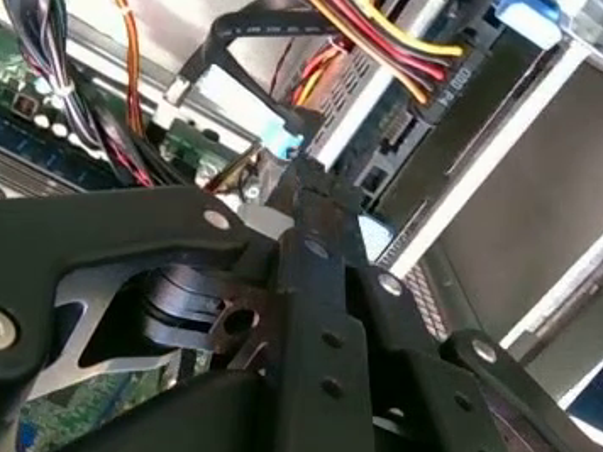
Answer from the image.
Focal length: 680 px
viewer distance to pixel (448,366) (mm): 101
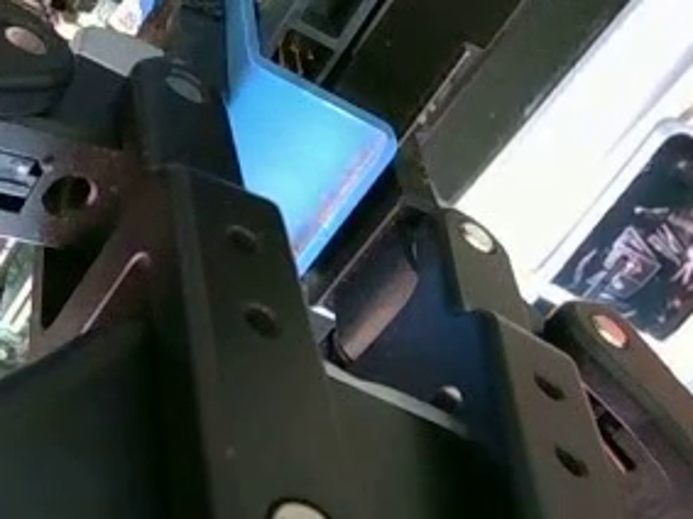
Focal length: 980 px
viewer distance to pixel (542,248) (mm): 484
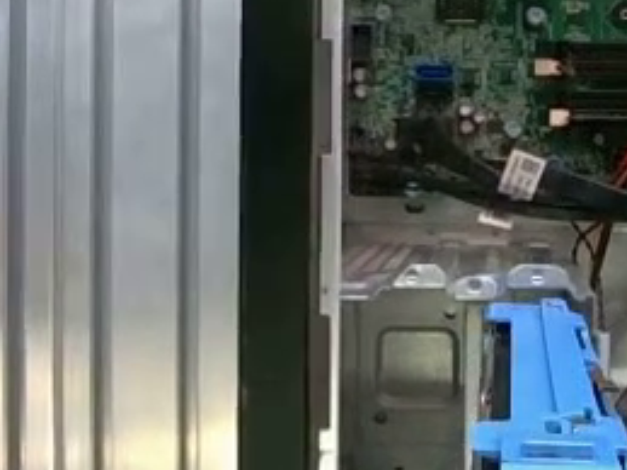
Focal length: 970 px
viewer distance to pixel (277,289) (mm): 268
